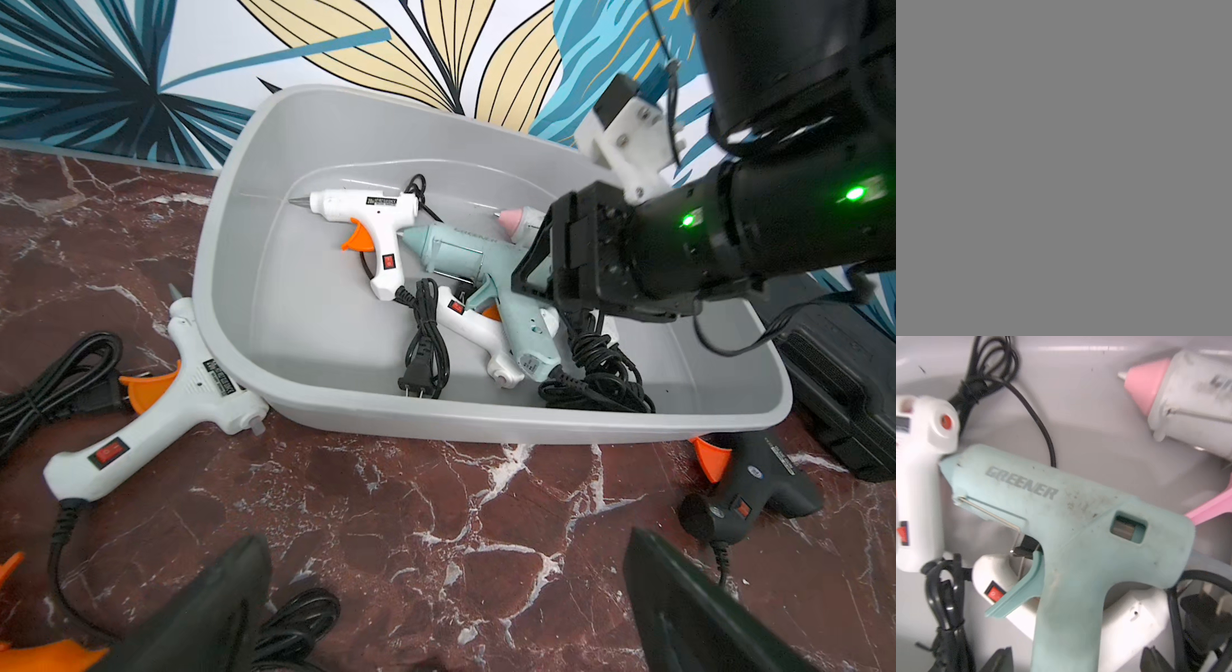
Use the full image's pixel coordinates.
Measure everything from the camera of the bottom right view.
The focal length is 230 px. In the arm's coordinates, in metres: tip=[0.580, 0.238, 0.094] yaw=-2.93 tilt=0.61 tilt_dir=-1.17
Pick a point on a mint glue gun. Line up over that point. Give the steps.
Mint glue gun: pixel (1072, 529)
Where the gripper would land: (1081, 644)
Error right in the image ≈ -0.005 m
Error up in the image ≈ 0.054 m
Image right, in the arm's axes = (cos(yaw), sin(yaw)) = (cos(-2.93), sin(-2.93)) = (-0.978, -0.210)
Image up, in the arm's axes = (-sin(yaw), cos(yaw)) = (0.210, -0.978)
Move = error right × image right + error up × image up = -0.005 × (-0.978, -0.210) + 0.054 × (0.210, -0.978) = (0.016, -0.052) m
Goal = tip + move = (0.580, 0.238) + (0.016, -0.052) = (0.596, 0.186) m
Length of the move = √(0.016² + (-0.052)²) = 0.054 m
Already lined up (within 0.02 m)? 0.054 ≥ 0.02, so no
